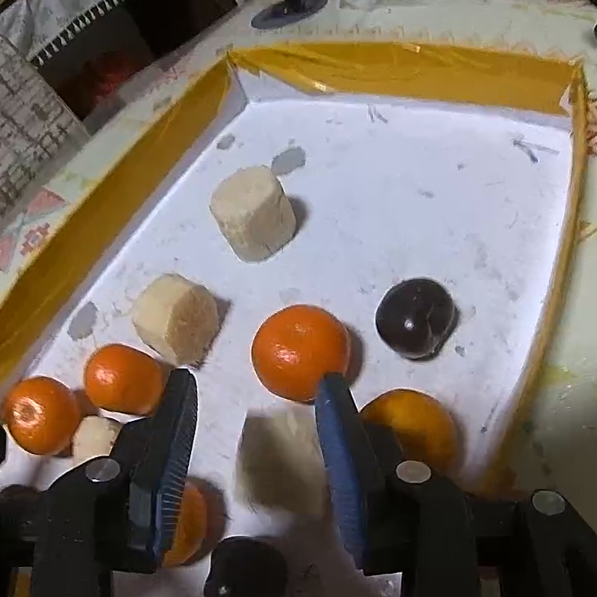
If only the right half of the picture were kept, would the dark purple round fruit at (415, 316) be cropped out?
No.

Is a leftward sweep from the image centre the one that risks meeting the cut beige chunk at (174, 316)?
Yes.

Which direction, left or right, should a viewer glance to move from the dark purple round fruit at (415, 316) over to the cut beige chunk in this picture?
Left.

